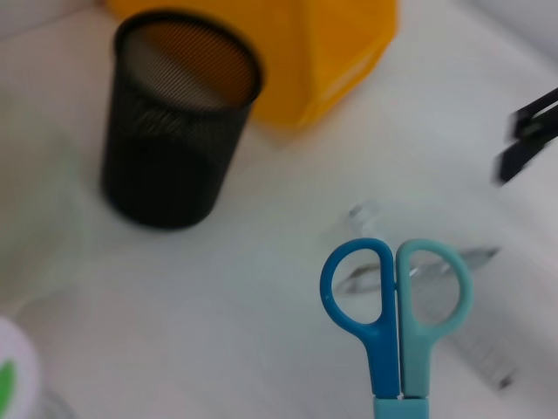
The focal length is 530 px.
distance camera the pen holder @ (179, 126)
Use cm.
Around 28.0 cm.
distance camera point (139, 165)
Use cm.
Around 30.9 cm.
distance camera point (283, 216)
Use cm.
Around 38.7 cm.
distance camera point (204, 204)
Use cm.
Around 34.7 cm.
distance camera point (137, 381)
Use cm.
Around 28.1 cm.
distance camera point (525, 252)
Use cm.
Around 44.8 cm.
